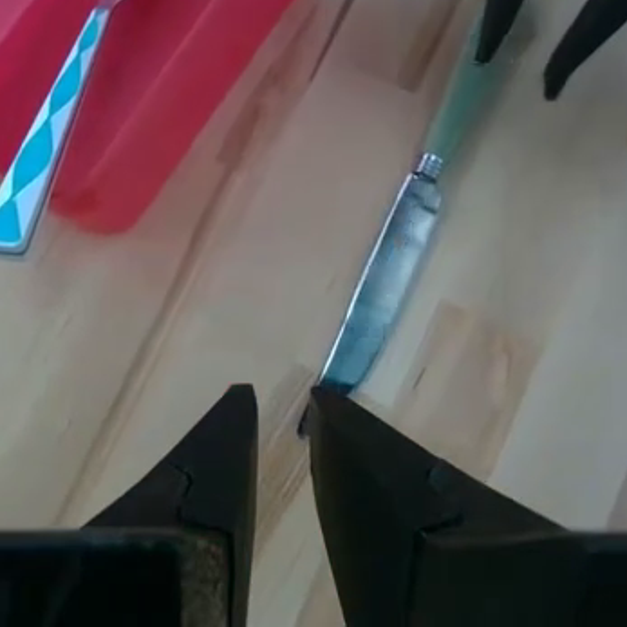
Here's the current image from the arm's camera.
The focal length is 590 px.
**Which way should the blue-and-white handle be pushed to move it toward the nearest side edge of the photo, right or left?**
left

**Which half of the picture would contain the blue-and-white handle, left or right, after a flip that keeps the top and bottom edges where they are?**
right

